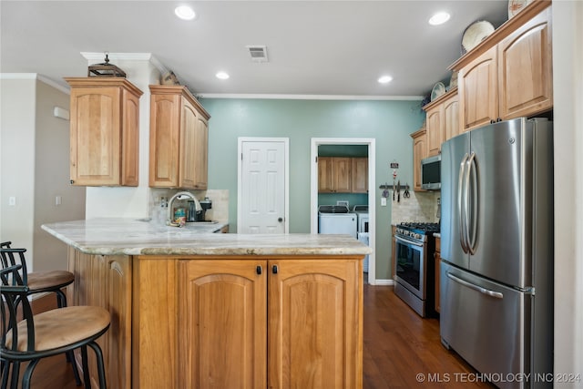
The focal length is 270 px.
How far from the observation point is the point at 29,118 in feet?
10.3

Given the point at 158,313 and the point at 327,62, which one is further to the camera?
the point at 327,62

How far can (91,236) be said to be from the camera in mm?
1576

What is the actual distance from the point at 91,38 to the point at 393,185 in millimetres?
3785

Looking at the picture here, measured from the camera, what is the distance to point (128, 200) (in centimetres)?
280

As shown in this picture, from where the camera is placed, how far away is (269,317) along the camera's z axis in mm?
1306

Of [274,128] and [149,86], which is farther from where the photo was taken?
[274,128]

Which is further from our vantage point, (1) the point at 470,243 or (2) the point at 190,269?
(1) the point at 470,243

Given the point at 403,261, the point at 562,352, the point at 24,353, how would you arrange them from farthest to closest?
the point at 403,261 → the point at 562,352 → the point at 24,353

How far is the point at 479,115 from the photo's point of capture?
2.07m

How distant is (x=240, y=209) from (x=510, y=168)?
3.01m

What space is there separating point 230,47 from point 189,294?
231cm

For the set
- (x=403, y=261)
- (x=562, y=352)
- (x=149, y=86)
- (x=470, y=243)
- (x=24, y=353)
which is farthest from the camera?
(x=403, y=261)

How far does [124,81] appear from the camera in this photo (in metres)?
2.51

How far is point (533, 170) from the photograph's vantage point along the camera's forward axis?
5.08ft

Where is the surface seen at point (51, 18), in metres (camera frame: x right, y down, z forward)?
(-1.96, -1.44, 2.21)

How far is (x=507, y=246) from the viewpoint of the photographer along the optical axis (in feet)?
5.35

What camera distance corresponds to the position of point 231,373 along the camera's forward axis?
1.31 m

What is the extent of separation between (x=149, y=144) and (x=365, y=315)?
2892 millimetres

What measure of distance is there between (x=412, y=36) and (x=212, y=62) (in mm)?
1983

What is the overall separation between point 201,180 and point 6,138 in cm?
218

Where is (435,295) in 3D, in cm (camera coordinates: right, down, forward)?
(147, 103, 276)

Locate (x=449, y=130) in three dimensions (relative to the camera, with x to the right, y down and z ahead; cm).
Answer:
(167, -67, 286)
